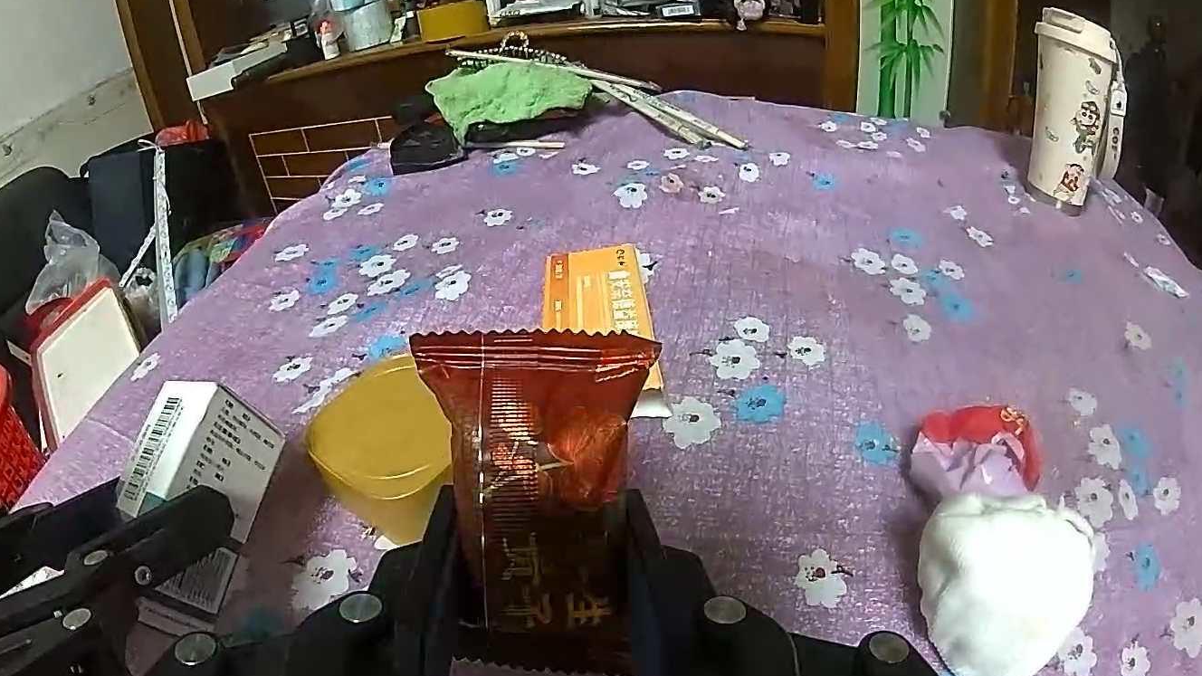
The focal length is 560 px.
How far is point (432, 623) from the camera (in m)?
0.076
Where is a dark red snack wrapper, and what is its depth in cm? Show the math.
Location: (537, 405)
Opposite edges: (527, 630), (535, 331)
Span in pixels = √((535 − 527)² + (630 − 331)²) = 299 px
True span ≈ 5.8 cm
Distance from the camera = focal length × true span ÷ span in pixels = 560 × 5.8 ÷ 299 = 10.9 cm
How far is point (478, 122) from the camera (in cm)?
47.4
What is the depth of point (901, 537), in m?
0.158
